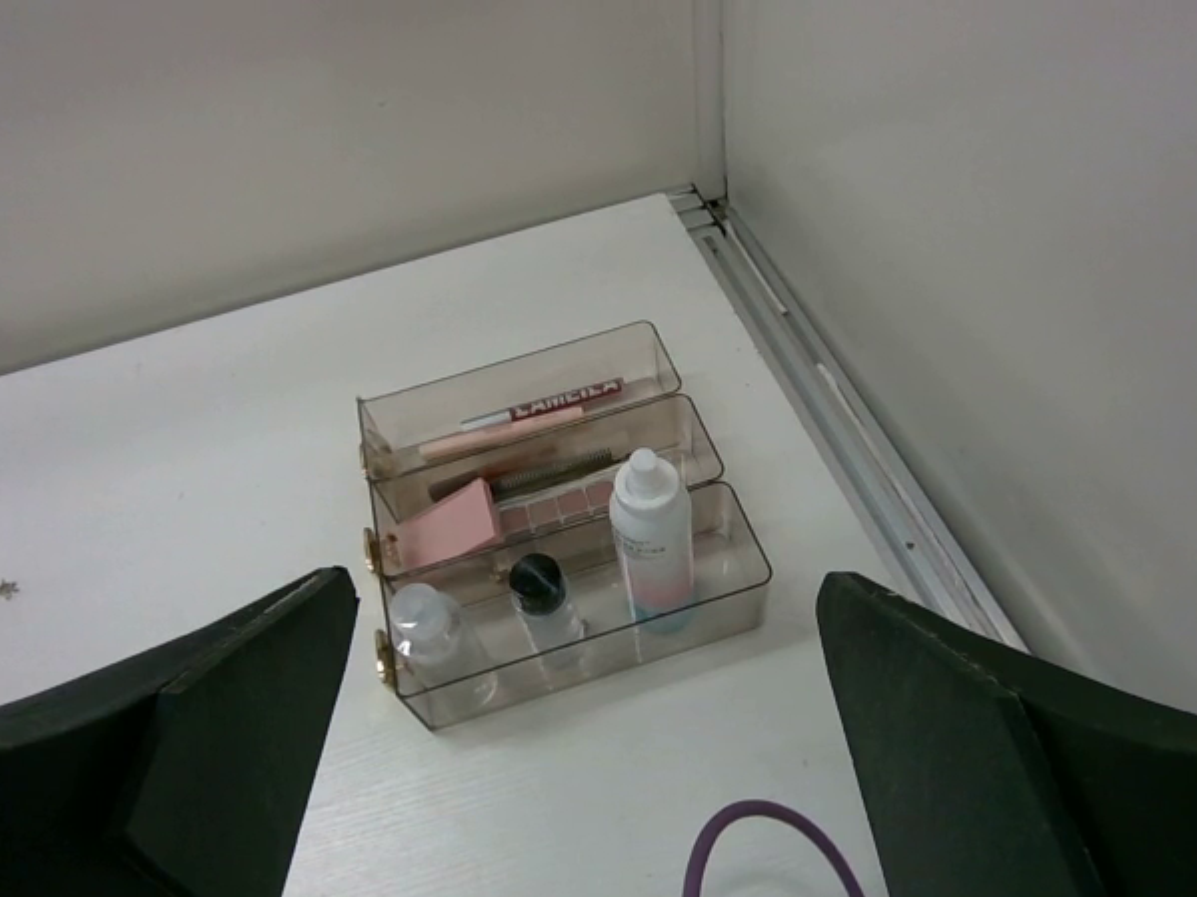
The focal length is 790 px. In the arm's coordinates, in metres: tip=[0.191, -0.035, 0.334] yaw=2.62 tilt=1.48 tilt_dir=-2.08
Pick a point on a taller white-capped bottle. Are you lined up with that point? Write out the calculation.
Taller white-capped bottle: pixel (652, 536)
Spot straight below the gripper: (660, 882)
Gap right in the picture ~ 0.008 m
Gap up in the picture ~ 0.145 m
Picture right, in the arm's axes = (cos(yaw), sin(yaw)) = (cos(2.62), sin(2.62)) = (-0.867, 0.498)
Picture up, in the arm's axes = (-sin(yaw), cos(yaw)) = (-0.498, -0.867)
Move = gap right * picture right + gap up * picture up = 0.008 * (-0.867, 0.498) + 0.145 * (-0.498, -0.867) = (-0.079, -0.122) m
Goal = tip + move = (0.191, -0.035) + (-0.079, -0.122) = (0.112, -0.157) m
Length of the move = sqrt((-0.079)**2 + (-0.122)**2) = 0.145 m
Lined up (within 0.02 m)? 0.145 >= 0.02, so no
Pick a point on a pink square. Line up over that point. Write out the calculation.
Pink square: pixel (450, 524)
Spot straight below the gripper: (660, 882)
Gap right in the picture ~ -0.130 m
Gap up in the picture ~ 0.216 m
Picture right, in the arm's axes = (cos(yaw), sin(yaw)) = (cos(2.62), sin(2.62)) = (-0.867, 0.498)
Picture up, in the arm's axes = (-sin(yaw), cos(yaw)) = (-0.498, -0.867)
Move = gap right * picture right + gap up * picture up = -0.130 * (-0.867, 0.498) + 0.216 * (-0.498, -0.867) = (0.005, -0.252) m
Goal = tip + move = (0.191, -0.035) + (0.005, -0.252) = (0.196, -0.287) m
Length of the move = sqrt(0.005**2 + (-0.252)**2) = 0.252 m
Lined up already (within 0.02 m)? 0.252 >= 0.02, so no
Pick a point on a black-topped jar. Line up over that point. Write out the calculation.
Black-topped jar: pixel (538, 584)
Spot straight below the gripper: (660, 882)
Gap right in the picture ~ -0.056 m
Gap up in the picture ~ 0.135 m
Picture right, in the arm's axes = (cos(yaw), sin(yaw)) = (cos(2.62), sin(2.62)) = (-0.867, 0.498)
Picture up, in the arm's axes = (-sin(yaw), cos(yaw)) = (-0.498, -0.867)
Move = gap right * picture right + gap up * picture up = -0.056 * (-0.867, 0.498) + 0.135 * (-0.498, -0.867) = (-0.019, -0.145) m
Goal = tip + move = (0.191, -0.035) + (-0.019, -0.145) = (0.172, -0.180) m
Length of the move = sqrt((-0.019)**2 + (-0.145)**2) = 0.146 m
Lined up already (within 0.02 m)? 0.146 >= 0.02, so no
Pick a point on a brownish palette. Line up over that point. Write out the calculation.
Brownish palette: pixel (558, 512)
Spot straight below the gripper: (660, 882)
Gap right in the picture ~ -0.058 m
Gap up in the picture ~ 0.228 m
Picture right, in the arm's axes = (cos(yaw), sin(yaw)) = (cos(2.62), sin(2.62)) = (-0.867, 0.498)
Picture up, in the arm's axes = (-sin(yaw), cos(yaw)) = (-0.498, -0.867)
Move = gap right * picture right + gap up * picture up = -0.058 * (-0.867, 0.498) + 0.228 * (-0.498, -0.867) = (-0.063, -0.227) m
Goal = tip + move = (0.191, -0.035) + (-0.063, -0.227) = (0.128, -0.262) m
Length of the move = sqrt((-0.063)**2 + (-0.227)**2) = 0.236 m
Lined up already (within 0.02 m)? 0.236 >= 0.02, so no
